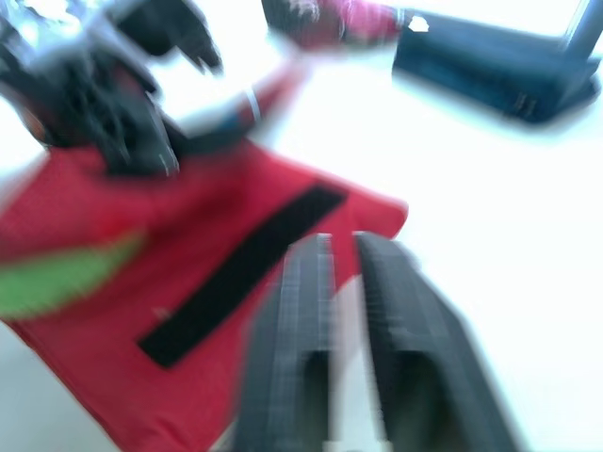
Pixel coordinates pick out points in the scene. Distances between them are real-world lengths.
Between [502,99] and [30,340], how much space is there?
485 mm

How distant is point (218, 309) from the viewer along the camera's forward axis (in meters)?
0.182

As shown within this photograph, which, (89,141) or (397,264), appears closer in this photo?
(397,264)

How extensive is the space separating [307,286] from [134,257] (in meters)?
0.147

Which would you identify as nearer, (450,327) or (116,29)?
(450,327)

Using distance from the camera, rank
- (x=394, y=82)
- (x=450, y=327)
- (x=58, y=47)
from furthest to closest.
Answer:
(x=394, y=82)
(x=58, y=47)
(x=450, y=327)

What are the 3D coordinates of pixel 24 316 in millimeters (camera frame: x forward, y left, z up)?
(178, 136, -45)

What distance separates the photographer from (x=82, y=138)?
0.165 meters

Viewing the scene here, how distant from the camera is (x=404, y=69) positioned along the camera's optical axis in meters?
0.509

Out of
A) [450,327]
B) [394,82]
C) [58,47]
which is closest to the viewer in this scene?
[450,327]

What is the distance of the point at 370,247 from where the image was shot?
83mm

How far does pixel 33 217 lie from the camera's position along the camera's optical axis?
0.501 ft

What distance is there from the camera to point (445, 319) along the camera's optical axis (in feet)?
0.214

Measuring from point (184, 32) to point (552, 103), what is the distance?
387mm

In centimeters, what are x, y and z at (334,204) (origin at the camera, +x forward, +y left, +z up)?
(23.7, -2.0, 1.3)

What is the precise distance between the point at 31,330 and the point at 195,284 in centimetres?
8.2

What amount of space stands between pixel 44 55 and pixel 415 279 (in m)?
0.178

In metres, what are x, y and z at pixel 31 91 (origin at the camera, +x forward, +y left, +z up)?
(0.151, 0.113, 0.055)

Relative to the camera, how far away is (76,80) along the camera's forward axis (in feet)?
0.532

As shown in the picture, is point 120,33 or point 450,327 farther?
point 120,33

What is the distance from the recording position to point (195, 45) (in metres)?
0.226

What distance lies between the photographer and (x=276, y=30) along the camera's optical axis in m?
0.619

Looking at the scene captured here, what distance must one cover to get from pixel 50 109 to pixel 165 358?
0.392 ft
